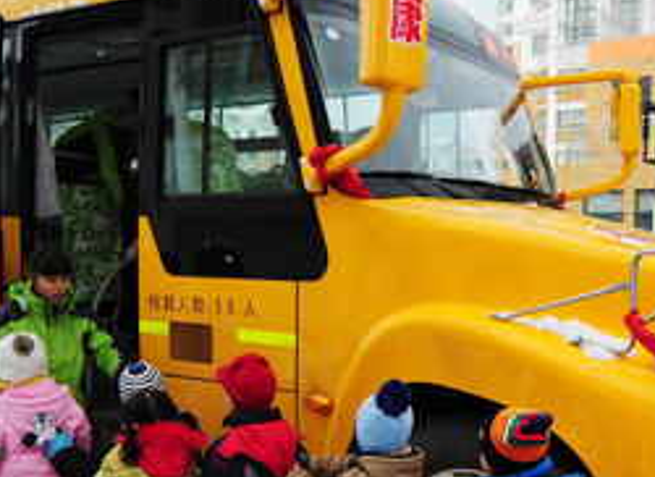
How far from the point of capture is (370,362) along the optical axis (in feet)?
13.0

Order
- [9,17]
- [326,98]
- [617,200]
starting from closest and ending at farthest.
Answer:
[326,98]
[9,17]
[617,200]

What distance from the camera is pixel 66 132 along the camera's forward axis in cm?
644

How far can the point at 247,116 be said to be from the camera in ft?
14.8

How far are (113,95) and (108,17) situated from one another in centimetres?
119

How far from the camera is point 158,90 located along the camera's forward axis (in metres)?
4.85

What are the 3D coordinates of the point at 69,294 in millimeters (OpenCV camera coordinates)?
(-1362, 304, 4820)

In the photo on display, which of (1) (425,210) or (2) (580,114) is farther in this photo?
(2) (580,114)

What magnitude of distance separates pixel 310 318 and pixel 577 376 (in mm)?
1342

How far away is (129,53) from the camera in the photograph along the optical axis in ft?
17.0

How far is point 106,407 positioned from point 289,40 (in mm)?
2278

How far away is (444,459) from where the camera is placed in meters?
3.82

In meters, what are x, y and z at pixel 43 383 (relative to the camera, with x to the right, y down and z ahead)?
(-1.35, 0.69, 4.28)

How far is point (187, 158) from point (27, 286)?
3.46 ft

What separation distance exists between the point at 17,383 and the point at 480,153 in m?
2.64

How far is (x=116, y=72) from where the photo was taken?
5.53 meters

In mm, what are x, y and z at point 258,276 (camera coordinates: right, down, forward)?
(-337, 192, 4453)

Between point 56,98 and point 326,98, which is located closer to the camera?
point 326,98

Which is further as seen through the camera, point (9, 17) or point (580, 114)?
point (580, 114)

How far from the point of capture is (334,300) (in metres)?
4.20

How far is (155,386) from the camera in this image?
12.3 ft

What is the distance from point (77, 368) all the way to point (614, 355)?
2731 millimetres

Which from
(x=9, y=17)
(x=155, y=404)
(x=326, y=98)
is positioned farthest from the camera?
(x=9, y=17)
